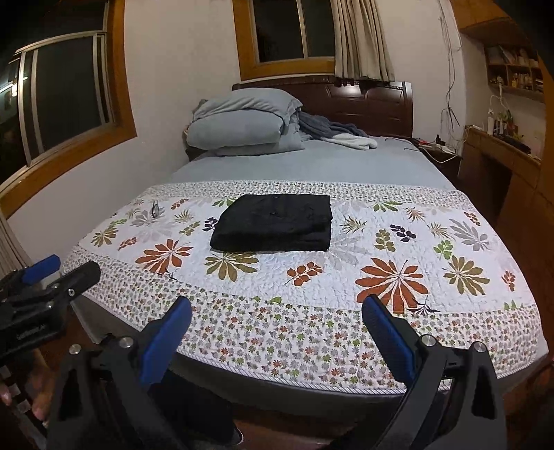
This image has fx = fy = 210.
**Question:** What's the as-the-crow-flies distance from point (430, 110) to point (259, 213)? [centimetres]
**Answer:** 219.1 centimeters.

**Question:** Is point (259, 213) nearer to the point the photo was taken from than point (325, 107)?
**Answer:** Yep.

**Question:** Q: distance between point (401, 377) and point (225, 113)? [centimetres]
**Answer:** 152.6 centimeters.

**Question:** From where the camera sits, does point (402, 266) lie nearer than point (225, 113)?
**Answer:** Yep.

